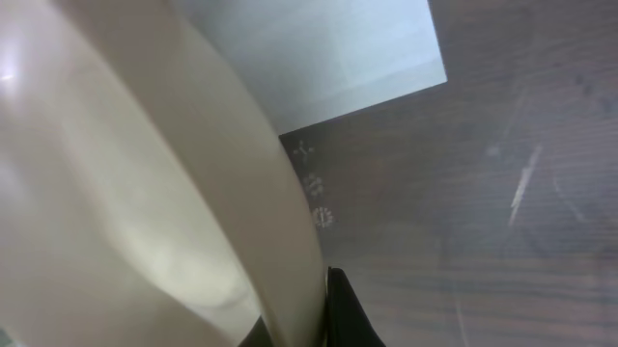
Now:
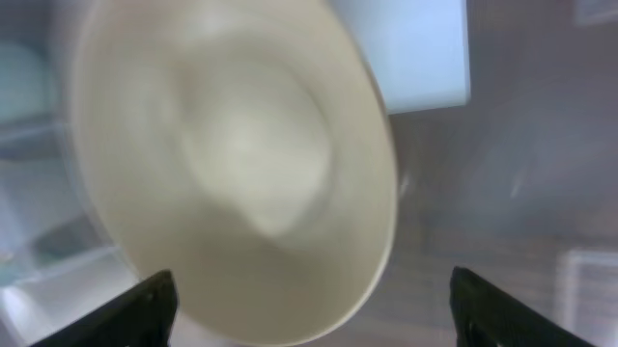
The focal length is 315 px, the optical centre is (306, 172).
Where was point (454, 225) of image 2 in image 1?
[449, 248]
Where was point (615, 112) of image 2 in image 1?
out of view
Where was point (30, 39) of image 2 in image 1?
out of view
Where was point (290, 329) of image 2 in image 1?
out of view
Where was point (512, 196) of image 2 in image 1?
[518, 201]
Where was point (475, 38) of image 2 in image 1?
out of view
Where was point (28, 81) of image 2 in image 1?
out of view
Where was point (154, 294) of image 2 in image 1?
on the gripper
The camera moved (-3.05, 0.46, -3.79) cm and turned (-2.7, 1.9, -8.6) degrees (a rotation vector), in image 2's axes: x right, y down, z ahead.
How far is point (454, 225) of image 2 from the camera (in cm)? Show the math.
Same point in image 1: (449, 248)
Lens distortion: small
With the camera's turn undone = (449, 248) rotated by (2.7, -1.9, 8.6) degrees = (424, 251)
Disparity in x = 424 − 454 = -30 px
Pixels from centre = 424 − 306 = 118 px
Depth = (focal length × move right − pixels from centre × move ahead) / disparity = (315 × (-3.05) − 118 × (-3.79)) / (-30) = (-960.75 − (-447.22)) / (-30) = -513.53 / (-30) = 17.1 cm
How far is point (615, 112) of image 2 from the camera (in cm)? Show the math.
Same point in image 1: out of view, so can't triangulate
Estimated depth ≈ 12.7 cm
